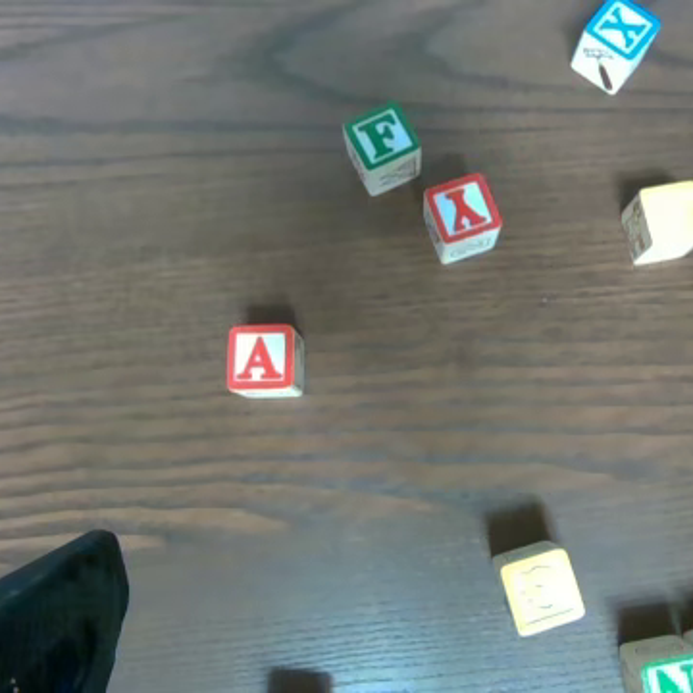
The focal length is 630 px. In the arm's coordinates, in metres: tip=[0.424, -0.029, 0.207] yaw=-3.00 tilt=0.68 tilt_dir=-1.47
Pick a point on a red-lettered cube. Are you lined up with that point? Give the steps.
Red-lettered cube: pixel (266, 362)
Spot straight below the gripper: (406, 513)
Error right in the picture: about -0.065 m
Error up in the picture: about 0.068 m
Picture right, in the arm's axes = (cos(yaw), sin(yaw)) = (cos(-3.00), sin(-3.00)) = (-0.990, -0.141)
Picture up, in the arm's axes = (-sin(yaw), cos(yaw)) = (0.141, -0.990)
Move = error right * picture right + error up * picture up = -0.065 * (-0.990, -0.141) + 0.068 * (0.141, -0.990) = (0.074, -0.058) m
New position = tip + move = (0.424, -0.029) + (0.074, -0.058) = (0.498, -0.087) m
Length of the move = sqrt(0.074^2 + (-0.058)^2) = 0.094 m
Lined up (within 0.02 m)? 0.094 >= 0.02, so no
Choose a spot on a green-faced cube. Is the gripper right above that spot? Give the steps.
Green-faced cube: pixel (382, 137)
Spot straight below the gripper: (406, 513)
Error right in the picture: about -0.015 m
Error up in the picture: about 0.180 m
Picture right, in the arm's axes = (cos(yaw), sin(yaw)) = (cos(-3.00), sin(-3.00)) = (-0.990, -0.141)
Picture up, in the arm's axes = (-sin(yaw), cos(yaw)) = (0.141, -0.990)
Move = error right * picture right + error up * picture up = -0.015 * (-0.990, -0.141) + 0.180 * (0.141, -0.990) = (0.040, -0.176) m
New position = tip + move = (0.424, -0.029) + (0.040, -0.176) = (0.464, -0.205) m
Length of the move = sqrt(0.040^2 + (-0.176)^2) = 0.180 m
Lined up (within 0.02 m)? 0.180 >= 0.02, so no
